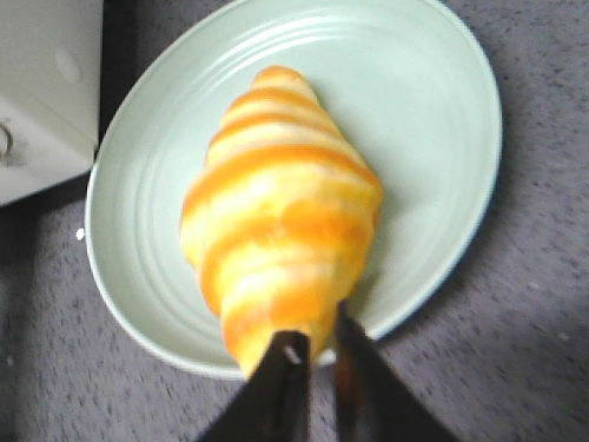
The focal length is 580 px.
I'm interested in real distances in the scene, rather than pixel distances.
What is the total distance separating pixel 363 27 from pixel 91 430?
227 mm

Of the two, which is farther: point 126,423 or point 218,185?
point 126,423

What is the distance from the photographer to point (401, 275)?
0.23 metres

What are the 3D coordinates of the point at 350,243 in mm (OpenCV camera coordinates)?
(20, 8, 205)

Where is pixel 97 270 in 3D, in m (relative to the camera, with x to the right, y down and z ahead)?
(-0.088, 0.022, 0.263)

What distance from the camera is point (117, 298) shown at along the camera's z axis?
25.8 cm

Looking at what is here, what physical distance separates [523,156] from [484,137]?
0.03 m

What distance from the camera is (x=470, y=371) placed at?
211 millimetres

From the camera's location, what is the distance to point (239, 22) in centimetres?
30.7

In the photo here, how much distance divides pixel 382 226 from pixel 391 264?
0.059 ft

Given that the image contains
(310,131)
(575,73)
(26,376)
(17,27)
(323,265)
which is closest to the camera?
(323,265)

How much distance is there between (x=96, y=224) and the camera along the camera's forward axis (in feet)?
0.92

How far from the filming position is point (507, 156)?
240mm

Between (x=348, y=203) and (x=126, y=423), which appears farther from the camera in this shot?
(x=126, y=423)

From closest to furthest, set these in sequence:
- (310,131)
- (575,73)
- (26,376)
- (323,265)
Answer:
(323,265) < (310,131) < (575,73) < (26,376)

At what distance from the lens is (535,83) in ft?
0.81

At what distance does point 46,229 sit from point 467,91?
238 mm

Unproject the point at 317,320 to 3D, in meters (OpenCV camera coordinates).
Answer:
(0.008, 0.033, 0.197)

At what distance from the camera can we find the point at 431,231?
9.04 inches

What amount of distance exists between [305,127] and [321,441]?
0.391 feet

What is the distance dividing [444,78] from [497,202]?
0.06m

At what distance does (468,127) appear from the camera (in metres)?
0.23
